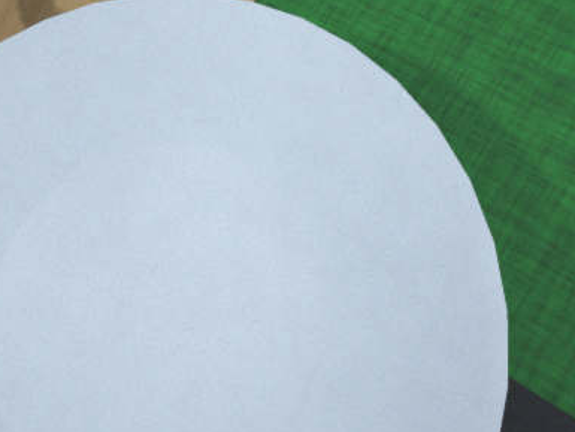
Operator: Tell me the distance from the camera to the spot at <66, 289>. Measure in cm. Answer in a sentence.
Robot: I'd say 16.5 cm.
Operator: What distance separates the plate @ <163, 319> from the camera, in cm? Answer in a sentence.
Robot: I'd say 16.0 cm.
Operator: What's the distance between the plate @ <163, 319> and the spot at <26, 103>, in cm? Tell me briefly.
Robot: Just about 7.7 cm.
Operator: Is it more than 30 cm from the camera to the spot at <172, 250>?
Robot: No
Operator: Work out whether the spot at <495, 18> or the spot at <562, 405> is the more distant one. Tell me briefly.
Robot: Farther: the spot at <495, 18>
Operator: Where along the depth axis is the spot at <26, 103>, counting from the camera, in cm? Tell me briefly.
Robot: Depth: 16.8 cm.
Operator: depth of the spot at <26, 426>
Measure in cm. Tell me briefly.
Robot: 15.8 cm from the camera.
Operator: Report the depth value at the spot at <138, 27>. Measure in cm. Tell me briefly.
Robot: 16.3 cm.
